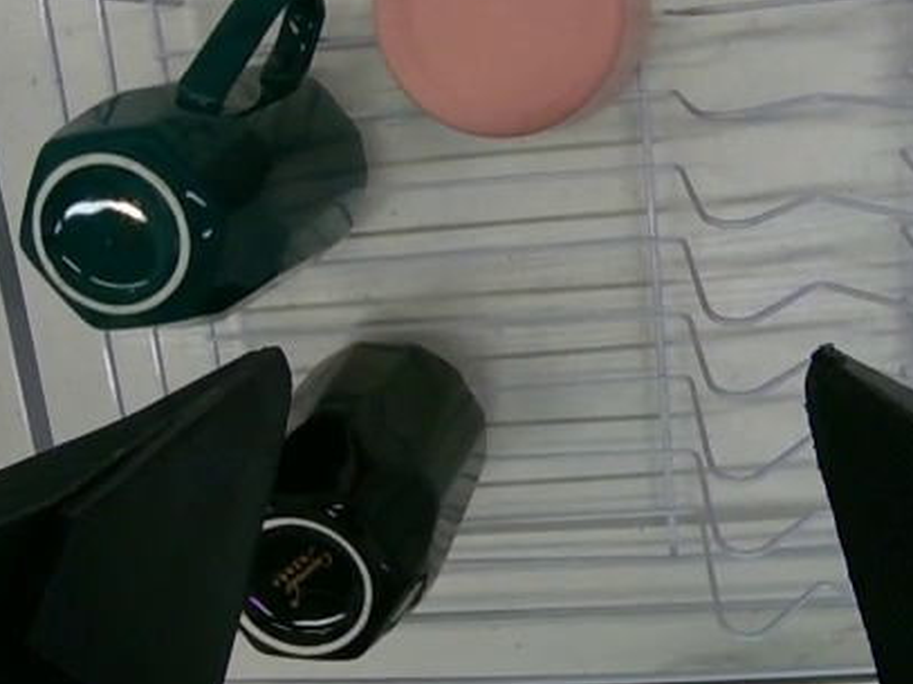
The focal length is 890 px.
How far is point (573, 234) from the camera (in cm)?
37.8
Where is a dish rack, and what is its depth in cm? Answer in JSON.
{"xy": [631, 272], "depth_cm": 38.1}
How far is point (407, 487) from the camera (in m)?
0.28
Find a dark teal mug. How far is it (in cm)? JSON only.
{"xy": [173, 198], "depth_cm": 24.1}
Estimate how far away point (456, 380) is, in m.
0.36
